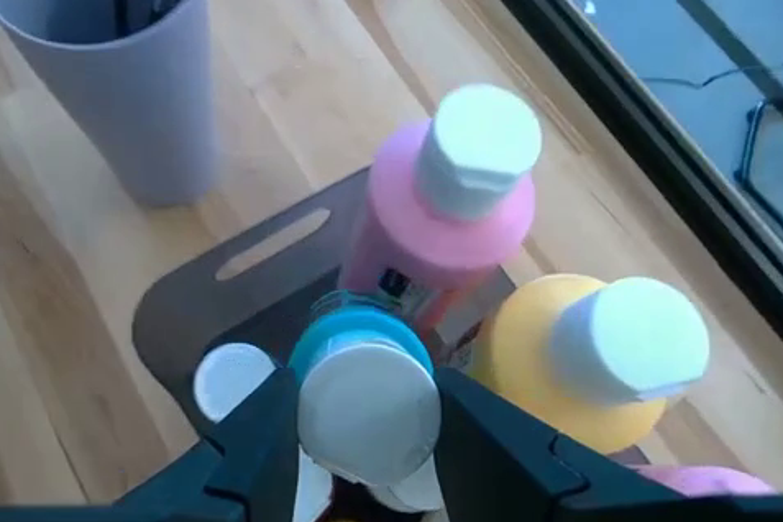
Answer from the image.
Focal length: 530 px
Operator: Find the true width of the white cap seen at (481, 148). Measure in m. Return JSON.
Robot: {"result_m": 0.033}
